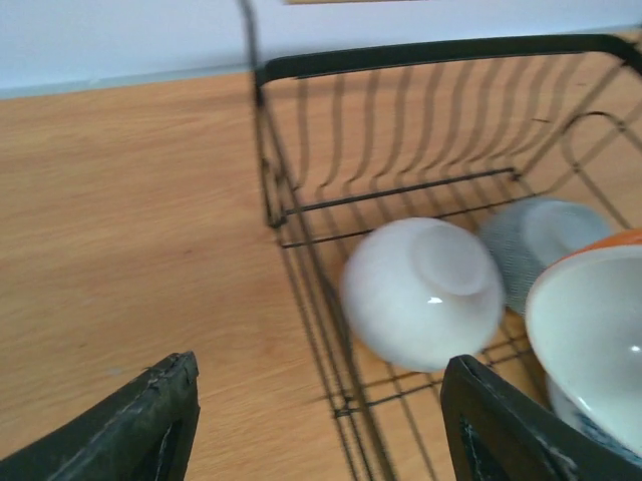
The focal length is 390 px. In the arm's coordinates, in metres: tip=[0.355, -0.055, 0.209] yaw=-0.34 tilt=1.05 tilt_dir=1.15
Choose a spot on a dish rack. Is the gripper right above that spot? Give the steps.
Dish rack: pixel (451, 130)
Where the gripper would land: (279, 452)
Gap right in the image ≈ 0.178 m
Gap up in the image ≈ 0.336 m
Image right, in the arm's axes = (cos(yaw), sin(yaw)) = (cos(-0.34), sin(-0.34)) = (0.943, -0.333)
Image up, in the arm's axes = (-sin(yaw), cos(yaw)) = (0.333, 0.943)
Move = gap right × image right + gap up × image up = 0.178 × (0.943, -0.333) + 0.336 × (0.333, 0.943) = (0.280, 0.258) m
New position = tip + move = (0.355, -0.055) + (0.280, 0.258) = (0.635, 0.203) m
Distance to move = √(0.280² + 0.258²) = 0.381 m
Lined up (within 0.02 m)? 0.381 ≥ 0.02, so no
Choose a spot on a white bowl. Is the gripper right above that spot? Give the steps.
White bowl: pixel (422, 291)
Where the gripper would land: (279, 452)
Gap right in the image ≈ 0.080 m
Gap up in the image ≈ 0.086 m
Image right, in the arm's axes = (cos(yaw), sin(yaw)) = (cos(-0.34), sin(-0.34)) = (0.943, -0.333)
Image up, in the arm's axes = (-sin(yaw), cos(yaw)) = (0.333, 0.943)
Move = gap right × image right + gap up × image up = 0.080 × (0.943, -0.333) + 0.086 × (0.333, 0.943) = (0.104, 0.054) m
New position = tip + move = (0.355, -0.055) + (0.104, 0.054) = (0.459, -0.001) m
Distance to move = √(0.104² + 0.054²) = 0.117 m
Lined up (within 0.02 m)? 0.117 ≥ 0.02, so no
